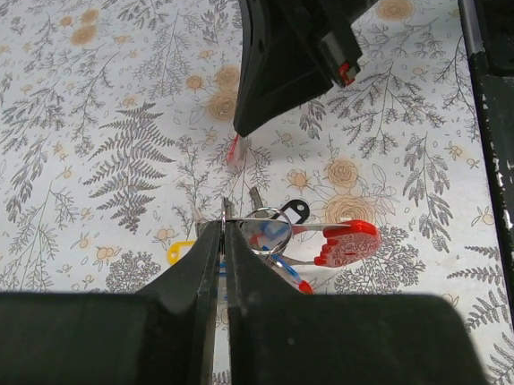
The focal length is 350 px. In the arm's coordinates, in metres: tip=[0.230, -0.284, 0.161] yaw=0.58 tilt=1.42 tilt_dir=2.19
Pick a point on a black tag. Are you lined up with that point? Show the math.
Black tag: at (295, 209)
Going straight down, the gripper lands at: (263, 303)
Offset right in the image ≈ 0.032 m
Offset up in the image ≈ 0.077 m
Image right, in the arm's axes = (cos(yaw), sin(yaw)) = (cos(0.58), sin(0.58)) = (0.836, 0.548)
Image up, in the arm's axes = (-sin(yaw), cos(yaw)) = (-0.548, 0.836)
Move = offset right · image right + offset up · image up = 0.032 · (0.836, 0.548) + 0.077 · (-0.548, 0.836) = (-0.015, 0.082) m
Goal = tip + move = (0.230, -0.284) + (-0.015, 0.082) = (0.215, -0.202) m
Length of the move = √((-0.015)² + 0.082²) = 0.083 m
Lined up (within 0.02 m)? 0.083 ≥ 0.02, so no
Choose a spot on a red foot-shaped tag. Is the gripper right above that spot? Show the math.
Red foot-shaped tag: at (348, 242)
Going straight down, the gripper lands at: (263, 303)
Offset right in the image ≈ 0.057 m
Offset up in the image ≈ 0.006 m
Image right, in the arm's axes = (cos(yaw), sin(yaw)) = (cos(0.58), sin(0.58)) = (0.836, 0.548)
Image up, in the arm's axes = (-sin(yaw), cos(yaw)) = (-0.548, 0.836)
Move = offset right · image right + offset up · image up = 0.057 · (0.836, 0.548) + 0.006 · (-0.548, 0.836) = (0.044, 0.036) m
Goal = tip + move = (0.230, -0.284) + (0.044, 0.036) = (0.274, -0.248) m
Length of the move = √(0.044² + 0.036²) = 0.057 m
Lined up (within 0.02 m)? 0.057 ≥ 0.02, so no
